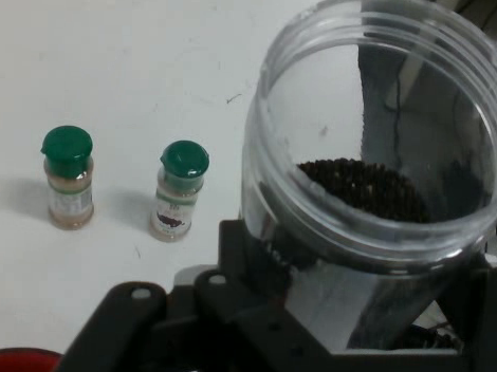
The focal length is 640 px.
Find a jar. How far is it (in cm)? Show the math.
Pixel: (68, 145)
Edges: (48, 177), (91, 177)
Size in the image = 91 - 48 = 43 px
Physical size ≈ 3.3 cm
Depth = focal length × physical size / size in the image = 640 × 3.3 / 43 = 49.1 cm
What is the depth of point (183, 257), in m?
0.56
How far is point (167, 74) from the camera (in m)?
0.68
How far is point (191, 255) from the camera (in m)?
0.56
